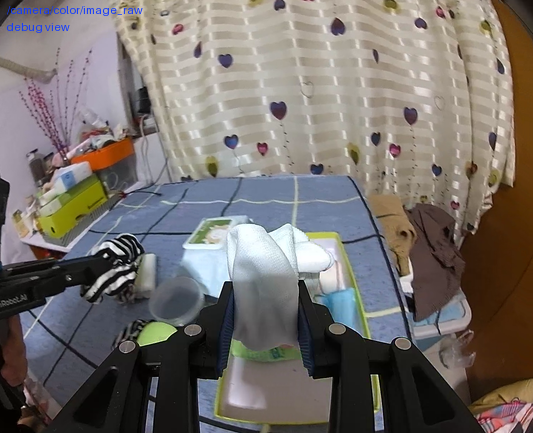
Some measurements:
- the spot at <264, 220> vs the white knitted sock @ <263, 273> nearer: The white knitted sock @ <263, 273>
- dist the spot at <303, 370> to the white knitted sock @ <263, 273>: 17.8cm
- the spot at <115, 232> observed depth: 49.5cm
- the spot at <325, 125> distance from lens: 64.2cm
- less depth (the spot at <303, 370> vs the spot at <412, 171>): The spot at <303, 370>
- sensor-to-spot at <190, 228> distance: 46.9cm
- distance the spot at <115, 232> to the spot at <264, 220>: 40.5cm
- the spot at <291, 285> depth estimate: 9.7cm
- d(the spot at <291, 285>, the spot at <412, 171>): 82.9cm
